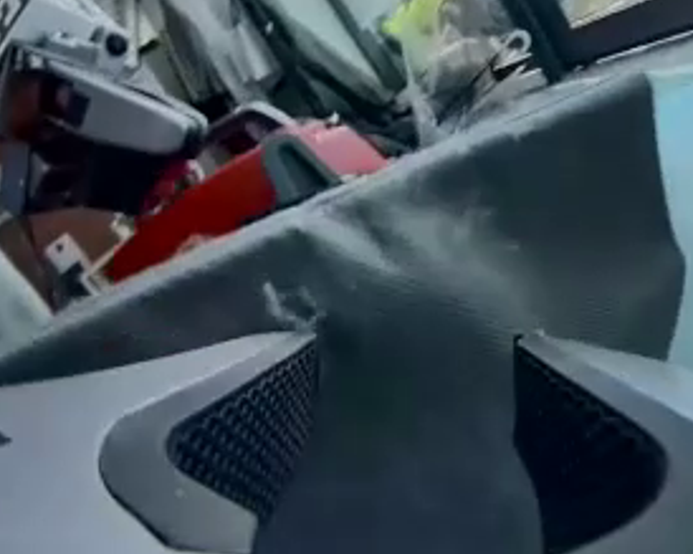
range to the point at 299,72: 1.6 m
the point at 590,74 range from camera: 1.0 m
the point at 453,84 depth from viewpoint: 1.3 m
depth of the point at 565,31: 1.0 m
viewer distance to the point at 269,24: 1.5 m
the point at 367,107 z distance from camera: 1.6 m
the point at 517,97 distance from the point at 453,84: 0.3 m
